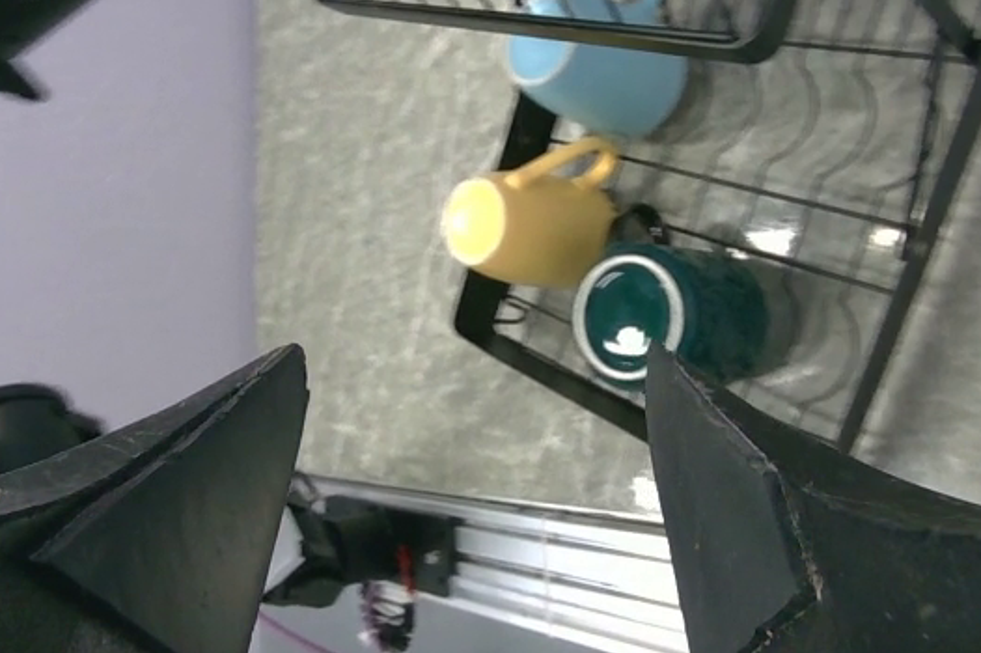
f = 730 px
Q: Which of the image's two halves, right or left, should you print if you want the teal-green mug out of the print?
A: Left.
Q: Is the beige cup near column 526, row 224 the wrong answer to 'which is more to the right in this image, the beige cup or the teal-green mug?'
A: Yes.
